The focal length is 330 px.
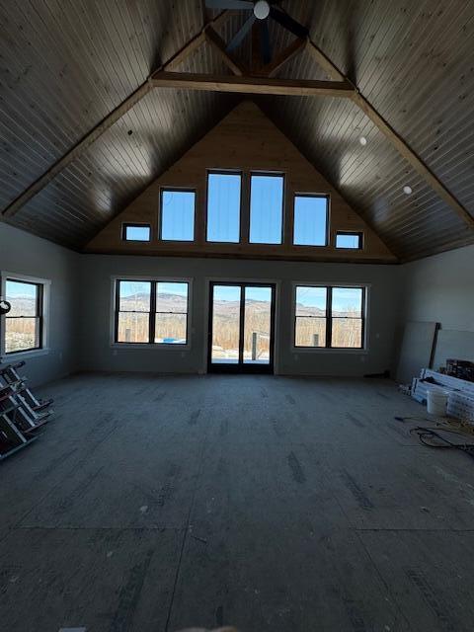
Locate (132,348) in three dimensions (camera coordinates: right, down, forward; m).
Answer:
(-2.50, 0.77, 7.96)

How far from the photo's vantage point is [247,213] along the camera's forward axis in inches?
311

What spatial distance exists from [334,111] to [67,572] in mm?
6961

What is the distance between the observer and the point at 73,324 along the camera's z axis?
7738 mm

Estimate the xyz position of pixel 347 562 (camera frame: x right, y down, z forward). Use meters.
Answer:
(0.68, 1.53, 2.06)

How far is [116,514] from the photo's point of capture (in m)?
2.48

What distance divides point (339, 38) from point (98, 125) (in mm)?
3546

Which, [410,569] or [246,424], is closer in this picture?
[410,569]

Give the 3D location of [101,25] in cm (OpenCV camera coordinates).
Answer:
(-149, -319, 364)

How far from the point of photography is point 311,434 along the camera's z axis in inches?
165

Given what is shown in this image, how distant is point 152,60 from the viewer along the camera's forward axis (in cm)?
455

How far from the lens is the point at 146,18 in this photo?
3.99 m

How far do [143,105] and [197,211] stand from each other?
2.70 meters

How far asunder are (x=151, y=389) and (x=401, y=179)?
5919 millimetres

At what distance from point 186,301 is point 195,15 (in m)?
5.22

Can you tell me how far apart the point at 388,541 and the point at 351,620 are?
0.75 m

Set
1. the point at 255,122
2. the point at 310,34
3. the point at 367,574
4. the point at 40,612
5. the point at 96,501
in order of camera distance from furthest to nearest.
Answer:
the point at 255,122 > the point at 310,34 > the point at 96,501 > the point at 367,574 > the point at 40,612

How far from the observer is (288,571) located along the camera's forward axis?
1972 millimetres

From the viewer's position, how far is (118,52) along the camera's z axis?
13.4 ft

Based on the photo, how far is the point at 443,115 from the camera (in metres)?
4.12

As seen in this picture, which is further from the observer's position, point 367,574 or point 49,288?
point 49,288

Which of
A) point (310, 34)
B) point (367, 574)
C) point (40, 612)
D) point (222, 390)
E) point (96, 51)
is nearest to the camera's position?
point (40, 612)

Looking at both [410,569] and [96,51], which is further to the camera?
[96,51]
